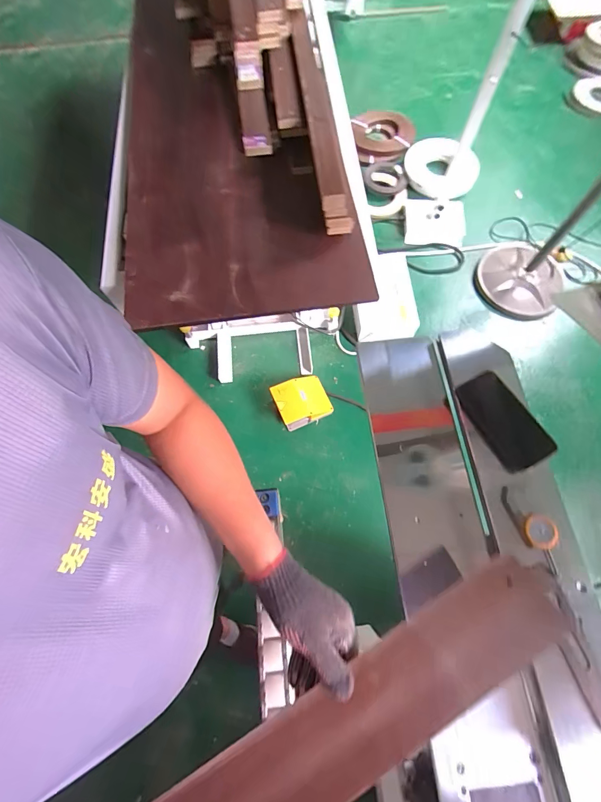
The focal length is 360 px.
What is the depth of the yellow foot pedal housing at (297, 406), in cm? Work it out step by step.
Endpoints: (277, 411), (325, 391)
Physical size ≈ 21.6 cm
Size in the image = √((325 − 277)² + (411 − 391)²) = 52 px
Depth = focal length × physical size / size in the image = 360 × 21.6 / 52 = 149.5 cm
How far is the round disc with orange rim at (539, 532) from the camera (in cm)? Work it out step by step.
Endpoints: (541, 514), (541, 550)
Physical size ≈ 4.9 cm
Size in the image = 550 − 514 = 36 px
Depth = focal length × physical size / size in the image = 360 × 4.9 / 36 = 49.0 cm
